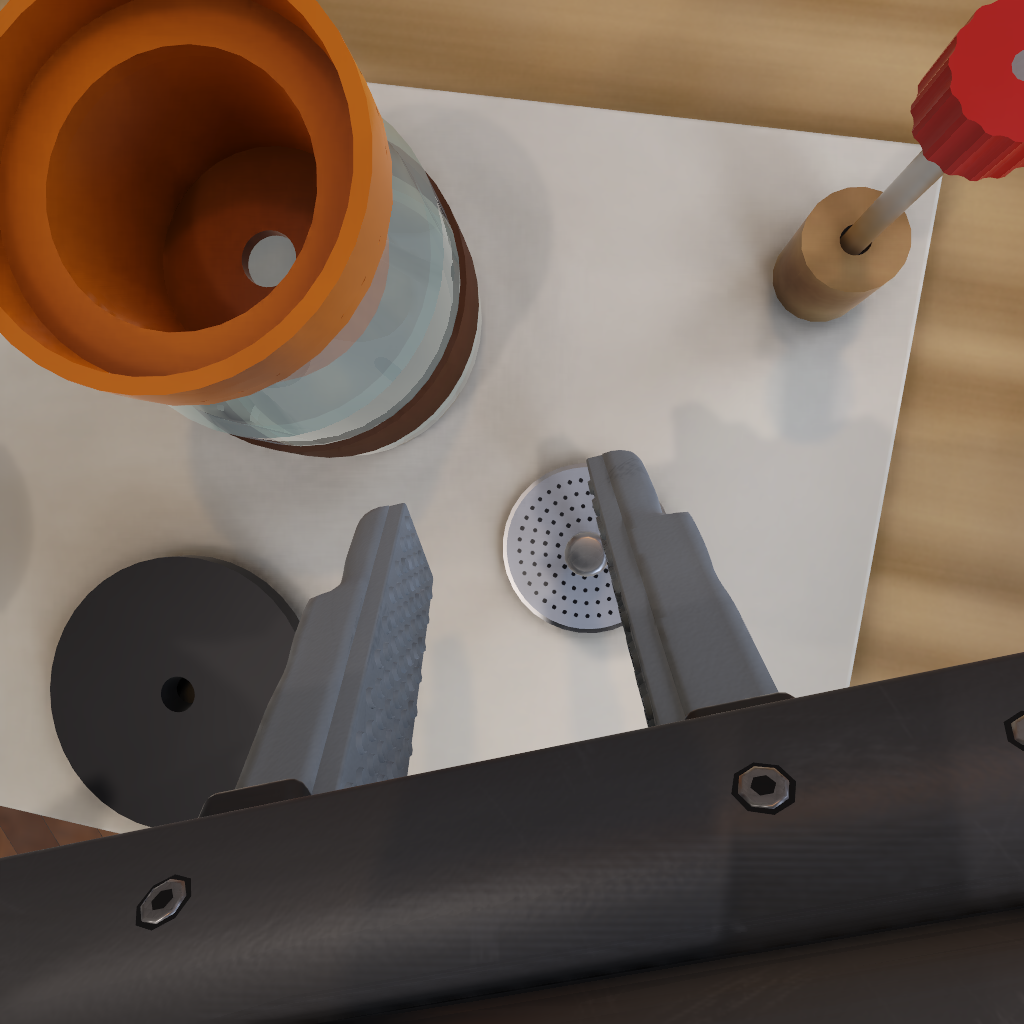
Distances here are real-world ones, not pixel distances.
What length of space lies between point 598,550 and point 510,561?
0.160 feet

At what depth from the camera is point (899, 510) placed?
0.264 m

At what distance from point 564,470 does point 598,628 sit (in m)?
0.058

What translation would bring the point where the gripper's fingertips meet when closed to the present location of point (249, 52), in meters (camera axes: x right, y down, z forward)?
(-0.056, -0.101, 0.005)

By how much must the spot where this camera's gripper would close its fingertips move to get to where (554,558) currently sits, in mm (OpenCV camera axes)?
(16, 15, 109)

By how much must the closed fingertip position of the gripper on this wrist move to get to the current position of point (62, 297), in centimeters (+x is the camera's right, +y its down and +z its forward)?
(-9.9, -5.0, 1.0)

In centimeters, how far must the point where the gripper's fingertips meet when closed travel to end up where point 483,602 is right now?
12.0

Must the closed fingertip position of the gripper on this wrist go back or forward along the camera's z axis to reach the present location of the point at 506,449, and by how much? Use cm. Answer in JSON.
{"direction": "forward", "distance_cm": 11.4}

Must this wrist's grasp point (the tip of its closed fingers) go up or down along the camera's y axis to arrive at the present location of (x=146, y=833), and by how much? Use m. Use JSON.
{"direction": "down", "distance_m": 0.029}

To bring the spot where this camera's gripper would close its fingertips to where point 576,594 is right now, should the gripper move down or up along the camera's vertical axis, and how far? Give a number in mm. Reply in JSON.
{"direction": "down", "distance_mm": 28}

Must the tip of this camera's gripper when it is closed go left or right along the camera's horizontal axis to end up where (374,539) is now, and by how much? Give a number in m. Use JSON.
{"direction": "left", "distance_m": 0.025}

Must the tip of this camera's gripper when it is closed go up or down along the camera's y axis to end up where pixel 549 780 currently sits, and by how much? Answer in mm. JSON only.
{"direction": "down", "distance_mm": 21}

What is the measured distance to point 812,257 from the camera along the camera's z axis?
0.221 m

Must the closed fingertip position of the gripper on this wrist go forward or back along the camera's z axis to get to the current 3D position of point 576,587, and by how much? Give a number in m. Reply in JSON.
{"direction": "forward", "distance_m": 0.108}

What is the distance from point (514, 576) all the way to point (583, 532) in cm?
4.7

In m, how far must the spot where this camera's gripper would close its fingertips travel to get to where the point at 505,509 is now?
0.114

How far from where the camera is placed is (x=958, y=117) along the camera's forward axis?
0.136 metres

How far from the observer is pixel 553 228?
10.41 inches

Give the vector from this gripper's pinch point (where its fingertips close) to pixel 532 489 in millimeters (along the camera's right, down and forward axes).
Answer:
(9, -10, 110)

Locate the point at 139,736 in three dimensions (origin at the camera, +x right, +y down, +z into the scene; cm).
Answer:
(-13.6, 8.2, 26.5)
